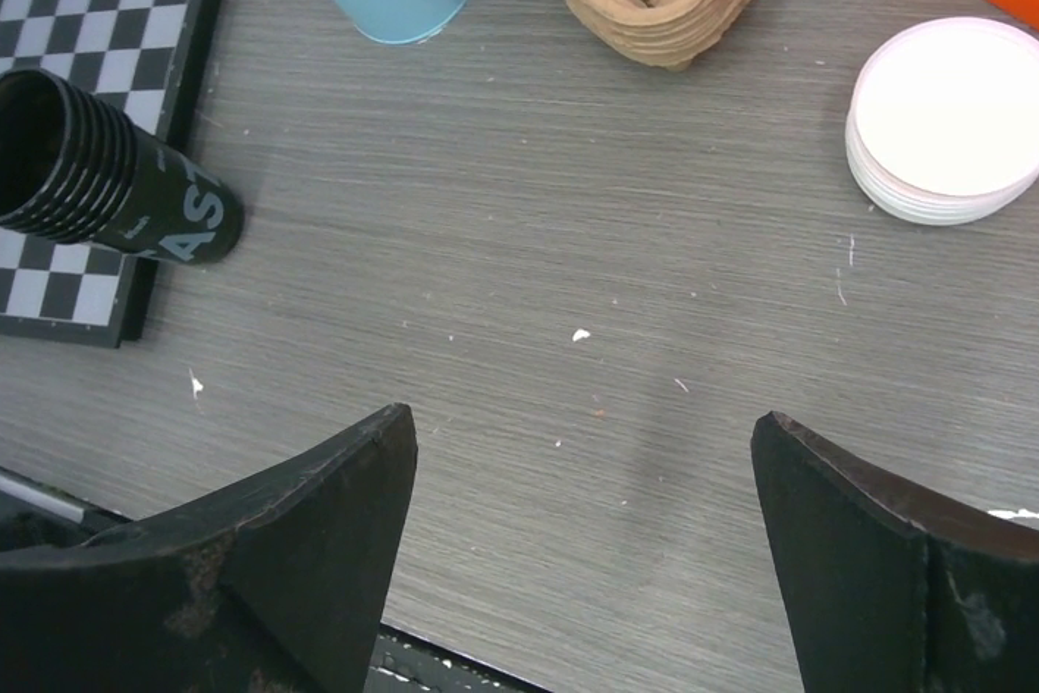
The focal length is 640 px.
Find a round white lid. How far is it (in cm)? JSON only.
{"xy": [963, 97], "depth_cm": 28.8}
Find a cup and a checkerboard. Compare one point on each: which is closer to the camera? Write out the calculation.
Cup: pixel (87, 182), depth ≈ 34.1 cm
Checkerboard: pixel (116, 38), depth ≈ 49.0 cm
Comparison: 34.1 < 49.0
Closer: cup
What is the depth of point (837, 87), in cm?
35.0
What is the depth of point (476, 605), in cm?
35.6
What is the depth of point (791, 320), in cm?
33.6
